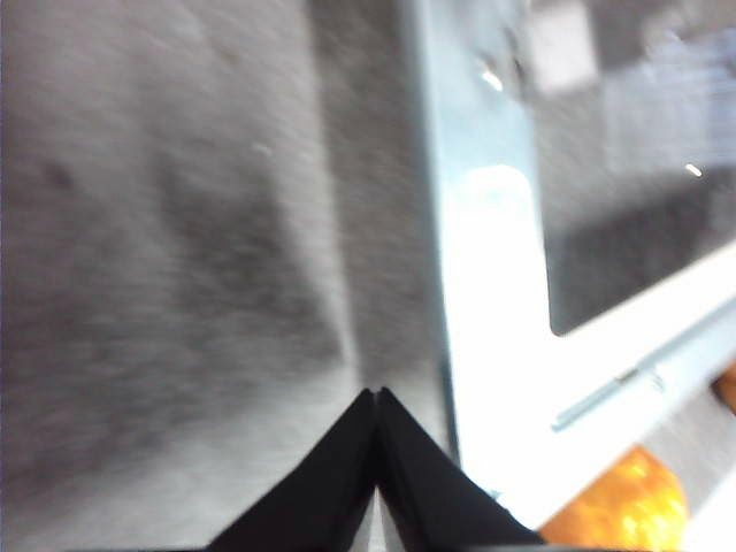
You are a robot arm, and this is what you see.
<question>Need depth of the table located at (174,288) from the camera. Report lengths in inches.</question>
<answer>Depth: 4.4 inches.</answer>
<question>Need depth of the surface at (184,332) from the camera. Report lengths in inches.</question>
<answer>Depth: 4.5 inches.</answer>
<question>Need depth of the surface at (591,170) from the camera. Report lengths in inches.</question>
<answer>Depth: 8.0 inches.</answer>
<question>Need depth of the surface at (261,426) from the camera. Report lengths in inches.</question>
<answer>Depth: 5.0 inches.</answer>
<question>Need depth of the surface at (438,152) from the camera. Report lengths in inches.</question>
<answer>Depth: 3.9 inches.</answer>
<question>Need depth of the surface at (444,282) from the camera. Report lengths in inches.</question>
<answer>Depth: 4.1 inches.</answer>
